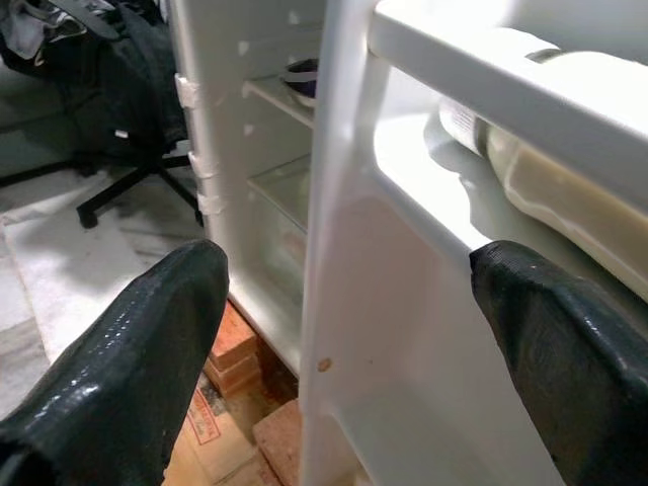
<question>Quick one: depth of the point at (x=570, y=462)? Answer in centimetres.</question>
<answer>I'd say 6.8 centimetres.</answer>
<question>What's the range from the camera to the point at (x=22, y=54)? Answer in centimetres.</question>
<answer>About 94.1 centimetres.</answer>
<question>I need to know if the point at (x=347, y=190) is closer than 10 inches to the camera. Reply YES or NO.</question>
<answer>YES.</answer>
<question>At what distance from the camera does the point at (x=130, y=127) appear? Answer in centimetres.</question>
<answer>94.0 centimetres.</answer>
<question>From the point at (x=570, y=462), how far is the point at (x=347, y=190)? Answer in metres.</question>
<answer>They're about 0.124 metres apart.</answer>
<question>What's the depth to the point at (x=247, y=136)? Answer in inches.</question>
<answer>It's about 26.5 inches away.</answer>
